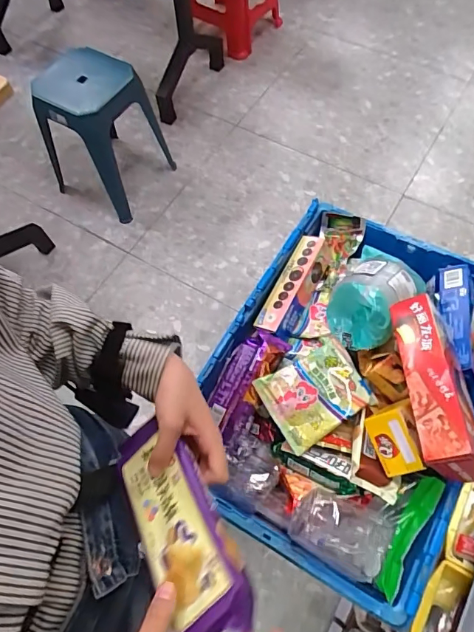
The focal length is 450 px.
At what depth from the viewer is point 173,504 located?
42.2 centimetres

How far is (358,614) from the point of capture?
1.019m

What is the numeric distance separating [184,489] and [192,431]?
5.8 centimetres

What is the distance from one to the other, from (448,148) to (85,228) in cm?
144.7

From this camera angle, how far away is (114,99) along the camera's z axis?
1.391 metres

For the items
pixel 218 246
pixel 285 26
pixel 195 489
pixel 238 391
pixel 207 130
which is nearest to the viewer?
pixel 195 489

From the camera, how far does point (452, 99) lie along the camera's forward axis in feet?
6.136

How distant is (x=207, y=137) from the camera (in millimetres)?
1891

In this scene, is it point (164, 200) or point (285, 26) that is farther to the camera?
point (285, 26)

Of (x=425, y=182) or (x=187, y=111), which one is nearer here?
(x=425, y=182)

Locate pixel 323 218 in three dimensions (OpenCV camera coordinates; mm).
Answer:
(170, -191, 878)

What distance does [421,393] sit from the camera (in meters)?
0.603

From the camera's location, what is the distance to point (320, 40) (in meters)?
2.031

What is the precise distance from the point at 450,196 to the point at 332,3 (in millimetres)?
1186

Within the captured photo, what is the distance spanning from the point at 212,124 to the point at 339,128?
53.7 cm

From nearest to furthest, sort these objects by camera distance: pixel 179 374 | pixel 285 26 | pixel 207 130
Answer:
pixel 179 374
pixel 207 130
pixel 285 26

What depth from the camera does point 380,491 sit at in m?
0.642

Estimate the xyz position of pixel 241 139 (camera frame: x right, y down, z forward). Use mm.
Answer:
(17, -737, 1871)

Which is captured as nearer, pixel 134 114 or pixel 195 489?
pixel 195 489

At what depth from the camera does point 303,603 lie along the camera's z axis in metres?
1.202

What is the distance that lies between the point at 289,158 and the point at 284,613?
1.569 metres

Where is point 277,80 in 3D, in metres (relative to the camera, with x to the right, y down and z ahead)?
(0.178, -1.045, 1.989)

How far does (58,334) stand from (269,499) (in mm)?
496
